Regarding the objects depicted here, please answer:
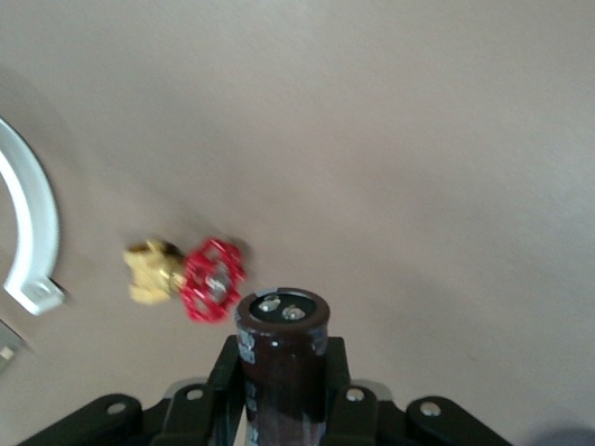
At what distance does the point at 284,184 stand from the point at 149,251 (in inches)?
3.80

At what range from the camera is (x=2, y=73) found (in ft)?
0.900

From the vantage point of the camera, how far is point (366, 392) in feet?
0.392

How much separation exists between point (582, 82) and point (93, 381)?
1.260 ft

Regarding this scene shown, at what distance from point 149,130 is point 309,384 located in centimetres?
19.8

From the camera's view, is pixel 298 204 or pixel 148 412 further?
pixel 298 204

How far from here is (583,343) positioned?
26.6 centimetres

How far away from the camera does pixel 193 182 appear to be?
0.904 ft

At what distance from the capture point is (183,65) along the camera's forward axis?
10.02 inches

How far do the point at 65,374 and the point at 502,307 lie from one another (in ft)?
1.061

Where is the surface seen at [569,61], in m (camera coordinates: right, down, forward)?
(0.143, -0.085, 0.220)

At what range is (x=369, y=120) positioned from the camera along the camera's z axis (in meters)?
0.246

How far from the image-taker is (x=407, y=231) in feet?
0.861

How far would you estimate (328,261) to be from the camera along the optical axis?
0.908ft

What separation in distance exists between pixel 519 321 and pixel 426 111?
5.67 inches

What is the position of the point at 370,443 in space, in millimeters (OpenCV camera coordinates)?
(15, 46, 92)

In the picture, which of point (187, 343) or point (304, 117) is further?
point (187, 343)

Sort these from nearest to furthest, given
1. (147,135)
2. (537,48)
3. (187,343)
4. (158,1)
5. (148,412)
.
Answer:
(148,412) → (537,48) → (158,1) → (147,135) → (187,343)

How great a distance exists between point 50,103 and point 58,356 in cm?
19.1

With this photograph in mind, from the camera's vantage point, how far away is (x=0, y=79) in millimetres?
276

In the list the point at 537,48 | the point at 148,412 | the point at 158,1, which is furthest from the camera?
the point at 158,1

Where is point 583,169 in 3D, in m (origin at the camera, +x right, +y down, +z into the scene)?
(0.160, -0.030, 0.235)

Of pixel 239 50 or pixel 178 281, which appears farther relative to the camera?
pixel 178 281
